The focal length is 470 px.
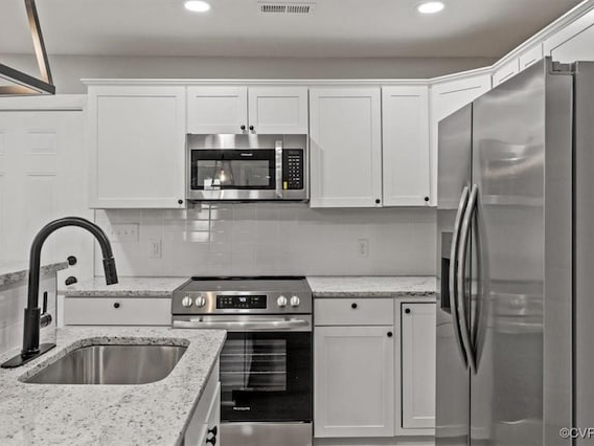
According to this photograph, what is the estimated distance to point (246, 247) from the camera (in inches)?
135

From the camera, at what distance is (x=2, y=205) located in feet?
11.0

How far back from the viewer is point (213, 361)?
1.32 m

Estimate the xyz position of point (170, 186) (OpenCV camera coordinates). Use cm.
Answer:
(-83, -24, 308)

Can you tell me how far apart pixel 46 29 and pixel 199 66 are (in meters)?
1.00

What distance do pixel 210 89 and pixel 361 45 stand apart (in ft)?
3.52

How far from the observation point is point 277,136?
300 cm

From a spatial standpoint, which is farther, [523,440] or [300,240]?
[300,240]

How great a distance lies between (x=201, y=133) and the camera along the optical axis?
3.07m

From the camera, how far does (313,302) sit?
9.07ft

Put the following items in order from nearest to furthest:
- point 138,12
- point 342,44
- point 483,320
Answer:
1. point 483,320
2. point 138,12
3. point 342,44

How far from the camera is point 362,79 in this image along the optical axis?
3.41m

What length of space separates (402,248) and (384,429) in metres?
1.25

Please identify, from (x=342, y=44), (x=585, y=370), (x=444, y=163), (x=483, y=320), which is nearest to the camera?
(x=585, y=370)

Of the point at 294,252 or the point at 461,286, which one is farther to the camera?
the point at 294,252

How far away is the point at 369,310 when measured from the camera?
110 inches

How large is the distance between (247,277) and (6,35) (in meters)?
2.26

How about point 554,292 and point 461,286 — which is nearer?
point 554,292

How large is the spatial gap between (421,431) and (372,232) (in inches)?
53.1

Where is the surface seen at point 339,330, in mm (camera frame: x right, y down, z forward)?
(248, 630, 2769)

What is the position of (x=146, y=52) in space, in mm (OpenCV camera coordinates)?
(-1069, -1211, 3339)

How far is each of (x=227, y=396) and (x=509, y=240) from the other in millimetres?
1926

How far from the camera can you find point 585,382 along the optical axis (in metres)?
1.17
